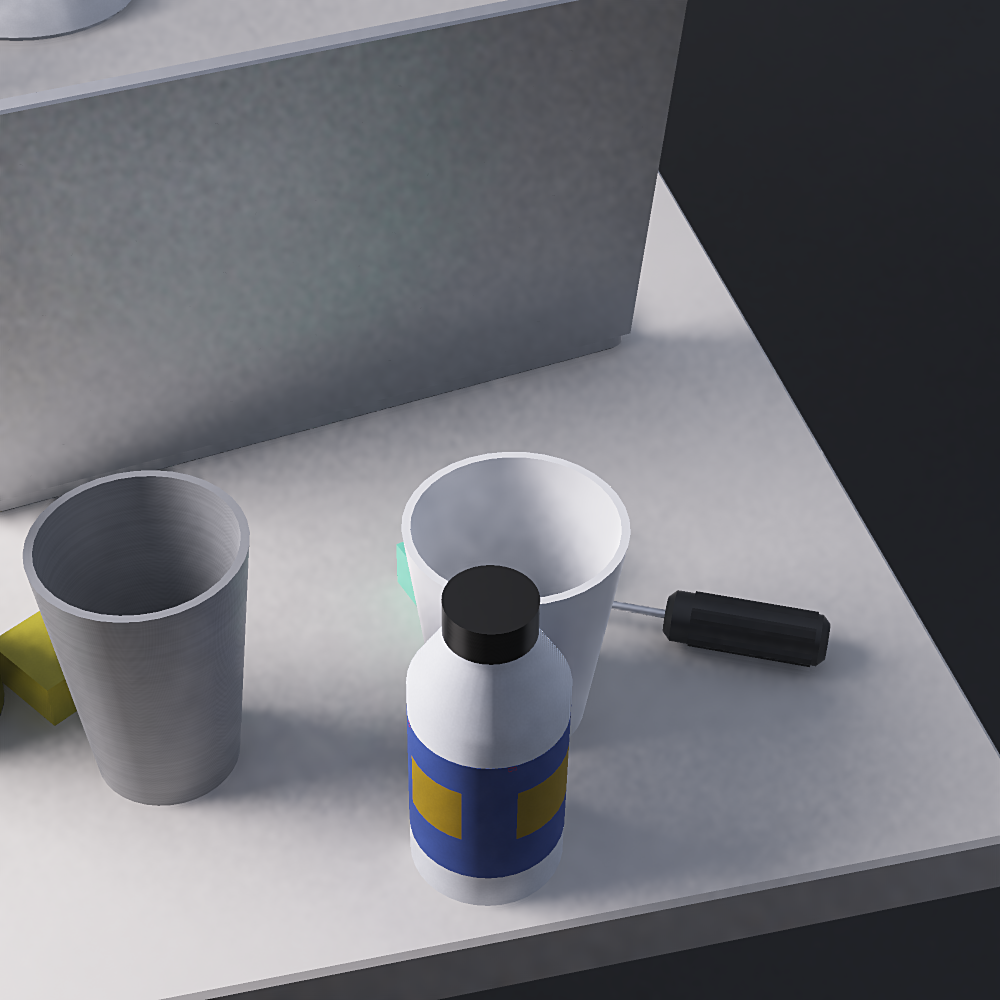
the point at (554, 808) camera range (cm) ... 60.0
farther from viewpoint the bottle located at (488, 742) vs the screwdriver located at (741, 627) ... screwdriver
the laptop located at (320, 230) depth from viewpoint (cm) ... 71.9
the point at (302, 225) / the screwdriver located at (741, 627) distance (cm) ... 22.8
